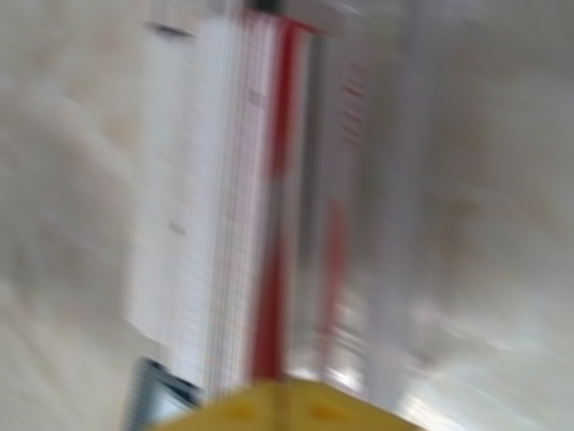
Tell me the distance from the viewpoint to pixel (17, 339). 14.5 inches.
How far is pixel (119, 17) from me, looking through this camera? 10.6 inches.
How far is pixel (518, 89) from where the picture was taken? 6.0 inches.
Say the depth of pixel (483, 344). 6.6 inches.
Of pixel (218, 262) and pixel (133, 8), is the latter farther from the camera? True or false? True.
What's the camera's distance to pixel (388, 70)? 6.8 inches.
